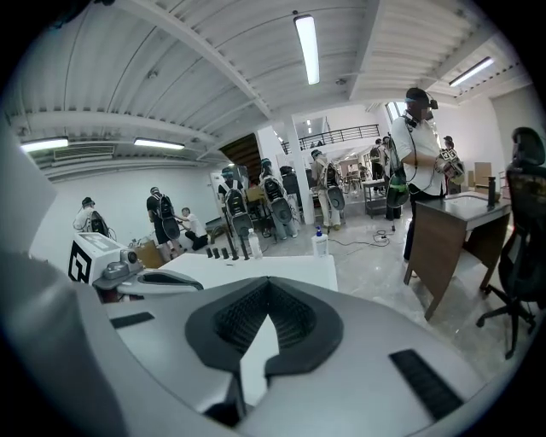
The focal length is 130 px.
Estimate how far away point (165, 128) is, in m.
1.77
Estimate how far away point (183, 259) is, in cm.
112.9
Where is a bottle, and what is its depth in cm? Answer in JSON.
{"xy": [319, 240], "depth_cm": 66.8}
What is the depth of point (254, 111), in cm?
244.1
